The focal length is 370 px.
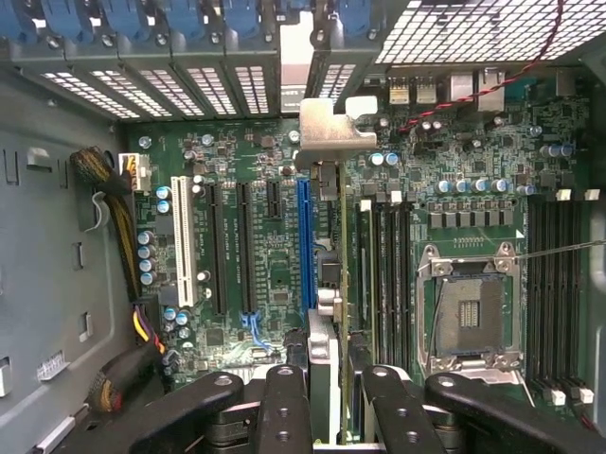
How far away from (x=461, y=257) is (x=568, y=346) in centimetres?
10.7

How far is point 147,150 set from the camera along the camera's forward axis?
0.248 m

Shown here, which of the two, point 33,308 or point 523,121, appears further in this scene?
point 523,121

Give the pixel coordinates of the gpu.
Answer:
[329, 313]

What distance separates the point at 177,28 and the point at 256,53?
0.097 feet

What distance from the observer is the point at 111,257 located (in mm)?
230

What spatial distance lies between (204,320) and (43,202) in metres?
0.126

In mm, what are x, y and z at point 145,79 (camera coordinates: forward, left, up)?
(167, 71, 69)

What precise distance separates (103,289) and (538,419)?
0.219m

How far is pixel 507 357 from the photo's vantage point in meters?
0.267

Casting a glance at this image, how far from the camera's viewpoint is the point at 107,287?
224 millimetres

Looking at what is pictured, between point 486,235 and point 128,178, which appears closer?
point 128,178

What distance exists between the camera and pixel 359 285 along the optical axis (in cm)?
25.9

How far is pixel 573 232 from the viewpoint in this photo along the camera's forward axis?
0.866 ft

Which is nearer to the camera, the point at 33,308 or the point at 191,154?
the point at 33,308

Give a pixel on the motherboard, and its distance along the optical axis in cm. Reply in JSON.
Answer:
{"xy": [275, 284], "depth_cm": 25.8}

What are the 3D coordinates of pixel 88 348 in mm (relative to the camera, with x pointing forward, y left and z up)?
(201, 116, -64)

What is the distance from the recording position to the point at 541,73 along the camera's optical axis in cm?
23.5

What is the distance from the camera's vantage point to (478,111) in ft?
0.759
